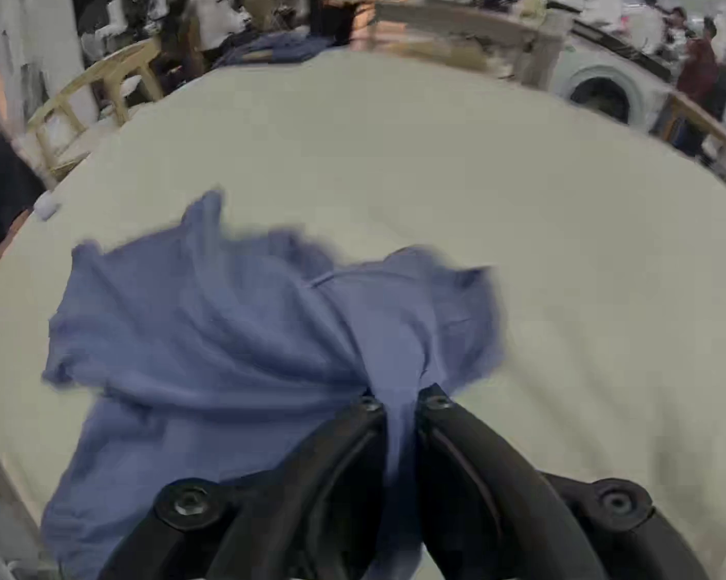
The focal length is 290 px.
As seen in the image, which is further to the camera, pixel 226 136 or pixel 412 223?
pixel 226 136

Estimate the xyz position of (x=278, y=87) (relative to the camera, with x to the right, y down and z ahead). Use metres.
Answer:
(-0.177, -0.382, 0.460)

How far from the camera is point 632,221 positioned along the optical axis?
0.28 meters

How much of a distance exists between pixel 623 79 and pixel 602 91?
0.403 ft

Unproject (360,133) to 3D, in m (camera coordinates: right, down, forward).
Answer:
(-0.007, -0.208, 0.354)

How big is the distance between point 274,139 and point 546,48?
1289 mm

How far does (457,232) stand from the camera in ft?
0.84

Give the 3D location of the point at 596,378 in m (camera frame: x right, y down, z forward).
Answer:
(0.183, 0.078, 0.178)

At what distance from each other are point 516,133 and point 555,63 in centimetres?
90.8

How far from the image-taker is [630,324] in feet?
0.66

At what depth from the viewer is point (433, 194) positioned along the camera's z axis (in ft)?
0.94

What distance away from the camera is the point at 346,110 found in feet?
1.30

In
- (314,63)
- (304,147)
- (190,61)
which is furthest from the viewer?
(190,61)

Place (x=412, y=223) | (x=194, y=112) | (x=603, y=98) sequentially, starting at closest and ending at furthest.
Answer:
1. (x=412, y=223)
2. (x=194, y=112)
3. (x=603, y=98)

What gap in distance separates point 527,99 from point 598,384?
26.52 inches

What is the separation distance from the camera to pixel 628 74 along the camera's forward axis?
24.38 inches

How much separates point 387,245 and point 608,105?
143.6cm

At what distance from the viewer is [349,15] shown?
984 millimetres

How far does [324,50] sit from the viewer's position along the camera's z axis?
652 mm

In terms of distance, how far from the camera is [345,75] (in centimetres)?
50.9

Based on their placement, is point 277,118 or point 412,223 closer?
point 412,223

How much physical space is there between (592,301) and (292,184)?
323mm

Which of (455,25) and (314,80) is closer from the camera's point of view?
(314,80)
